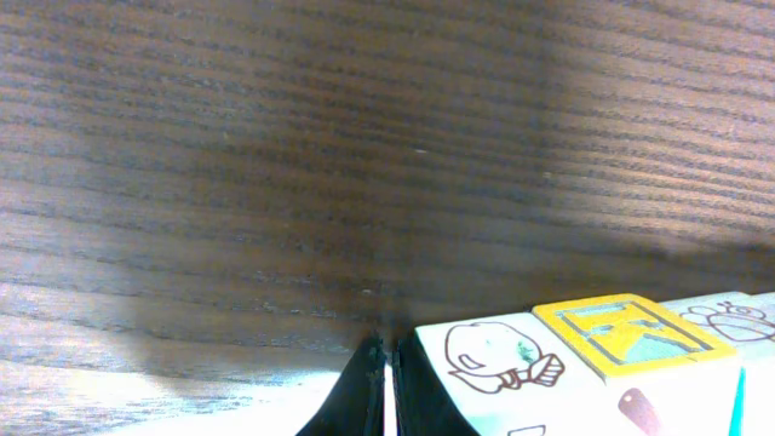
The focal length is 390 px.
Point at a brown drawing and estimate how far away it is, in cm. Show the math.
Location: (499, 361)
Edges: (447, 357), (557, 357)
Apparent size = 557 - 447 = 110 px
True size ~ 2.4 cm
Depth = focal length * true size / apparent size = 390 * 2.4 / 110 = 8.5 cm
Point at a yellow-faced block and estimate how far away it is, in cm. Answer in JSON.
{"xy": [631, 338], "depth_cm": 8.9}
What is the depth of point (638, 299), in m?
0.103
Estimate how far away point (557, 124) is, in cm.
9.0
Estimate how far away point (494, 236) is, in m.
0.095
